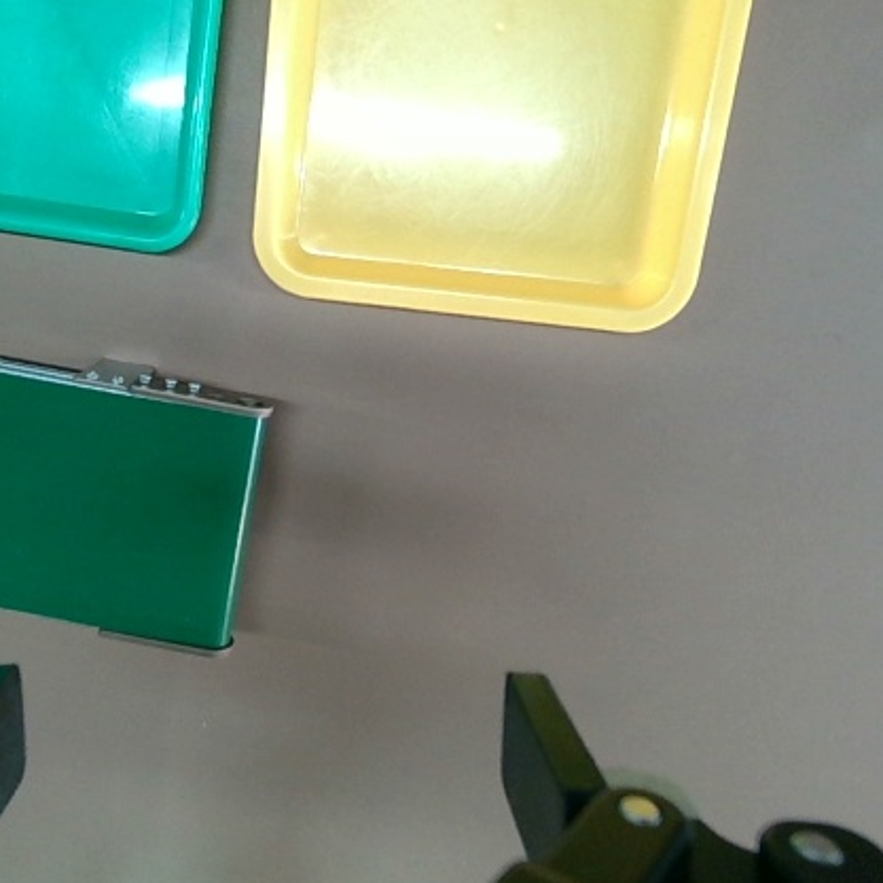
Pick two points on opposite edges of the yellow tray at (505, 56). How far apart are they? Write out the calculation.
Actual span ≈ 26.4 cm
Edge pixels: (267, 72), (729, 109)
Span in pixels = √((729 - 267)² + (109 - 72)²) = 463 px
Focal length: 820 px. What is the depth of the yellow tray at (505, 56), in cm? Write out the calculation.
Distance = focal length · actual span / span in pixels = 820 · 26.4 / 463 = 46.8 cm
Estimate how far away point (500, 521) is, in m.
0.55
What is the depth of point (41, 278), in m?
0.53
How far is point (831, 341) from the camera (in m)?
0.51
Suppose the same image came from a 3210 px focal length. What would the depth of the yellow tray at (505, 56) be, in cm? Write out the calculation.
Distance = focal length · actual span / span in pixels = 3210 · 26.4 / 463 = 183.0 cm
